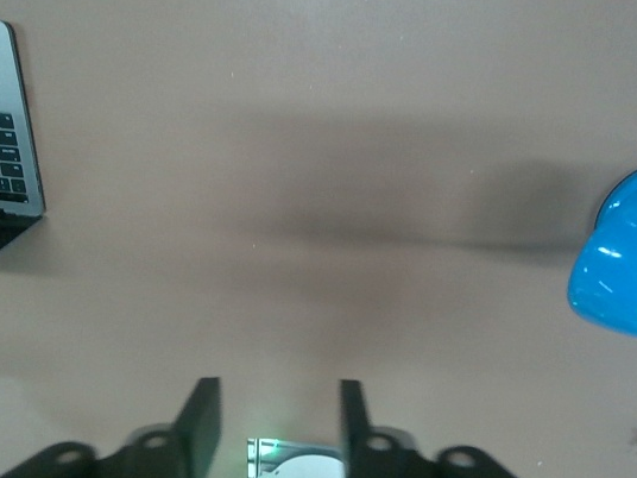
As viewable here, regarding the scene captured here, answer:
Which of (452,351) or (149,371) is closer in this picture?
(452,351)

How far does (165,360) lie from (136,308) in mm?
87

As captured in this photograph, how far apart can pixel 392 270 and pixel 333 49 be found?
9.86 inches

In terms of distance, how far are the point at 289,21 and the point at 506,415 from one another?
0.55 meters

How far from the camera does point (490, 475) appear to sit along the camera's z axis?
103mm

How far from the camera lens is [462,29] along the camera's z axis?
0.43 metres

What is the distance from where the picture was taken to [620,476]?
64.1cm

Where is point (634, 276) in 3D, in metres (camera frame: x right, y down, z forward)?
(0.188, 0.022, 0.274)

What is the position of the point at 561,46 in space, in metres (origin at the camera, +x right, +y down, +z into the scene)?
(0.228, -0.180, 0.431)

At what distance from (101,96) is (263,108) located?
0.569 feet

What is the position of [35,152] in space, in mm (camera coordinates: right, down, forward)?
(-320, -97, 509)

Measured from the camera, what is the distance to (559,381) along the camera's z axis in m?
0.59

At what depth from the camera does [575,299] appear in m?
0.30

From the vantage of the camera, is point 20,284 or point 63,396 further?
point 63,396

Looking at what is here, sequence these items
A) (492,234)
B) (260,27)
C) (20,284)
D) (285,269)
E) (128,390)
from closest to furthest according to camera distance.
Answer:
(260,27) → (492,234) → (285,269) → (20,284) → (128,390)

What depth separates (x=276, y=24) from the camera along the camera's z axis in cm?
44.1

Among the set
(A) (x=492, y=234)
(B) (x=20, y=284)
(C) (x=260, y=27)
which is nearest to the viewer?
(C) (x=260, y=27)

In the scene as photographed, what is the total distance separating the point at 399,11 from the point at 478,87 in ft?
0.35

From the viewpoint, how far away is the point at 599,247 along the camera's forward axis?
11.19 inches

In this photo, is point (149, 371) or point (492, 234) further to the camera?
point (149, 371)

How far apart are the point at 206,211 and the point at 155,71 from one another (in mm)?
156

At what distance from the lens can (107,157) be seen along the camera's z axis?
0.51 metres

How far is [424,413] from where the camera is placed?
2.041ft
